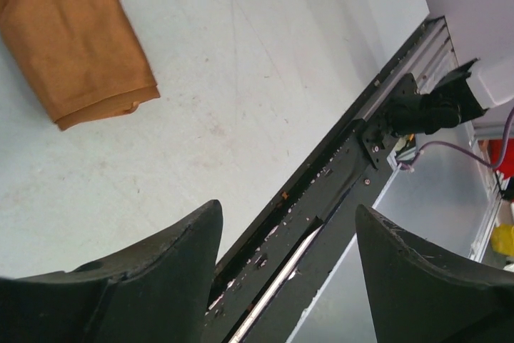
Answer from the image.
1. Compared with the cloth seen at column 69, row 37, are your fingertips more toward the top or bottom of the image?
bottom
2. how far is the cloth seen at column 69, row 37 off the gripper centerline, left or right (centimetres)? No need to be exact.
16 left
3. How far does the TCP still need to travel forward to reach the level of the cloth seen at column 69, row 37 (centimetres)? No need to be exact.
14
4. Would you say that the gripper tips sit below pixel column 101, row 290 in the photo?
no
